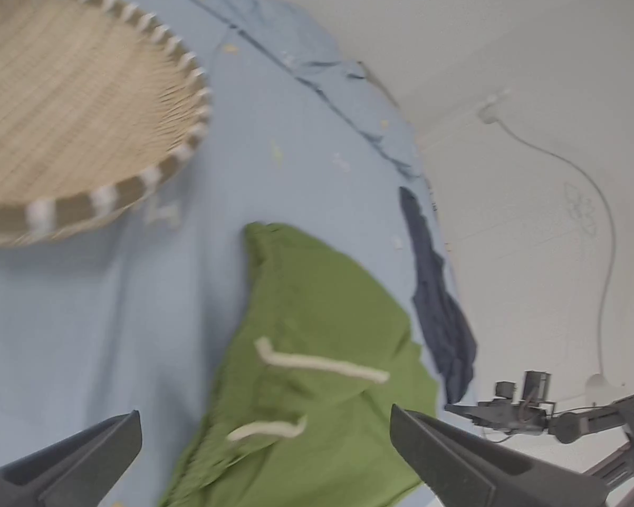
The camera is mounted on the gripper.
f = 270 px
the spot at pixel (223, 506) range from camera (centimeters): 13.5
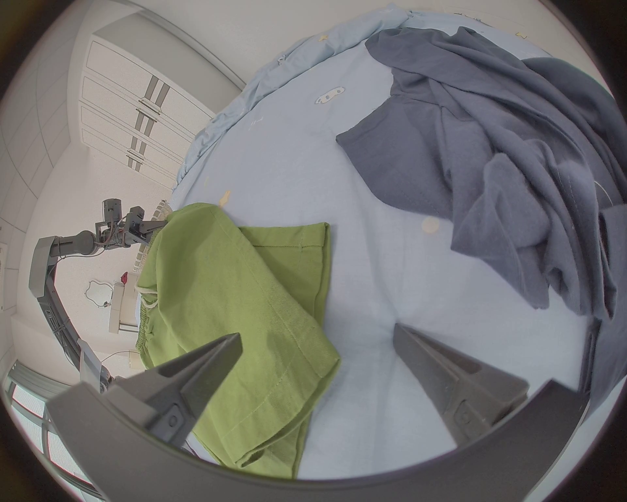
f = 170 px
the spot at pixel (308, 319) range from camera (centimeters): 9.2
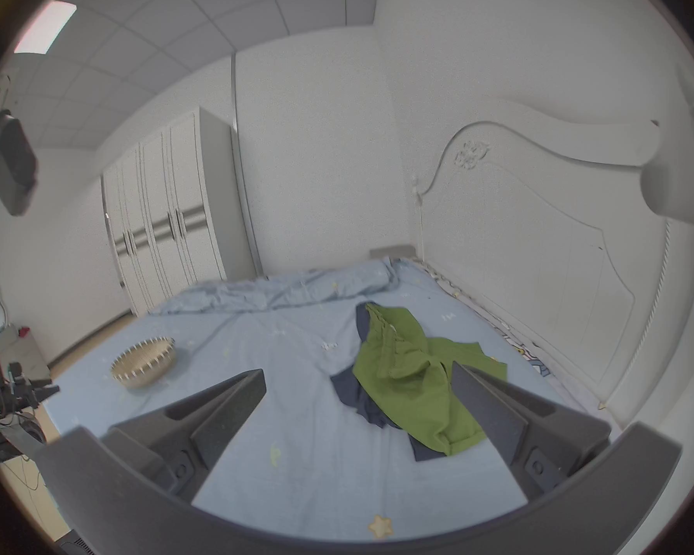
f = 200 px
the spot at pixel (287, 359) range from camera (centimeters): 56.7
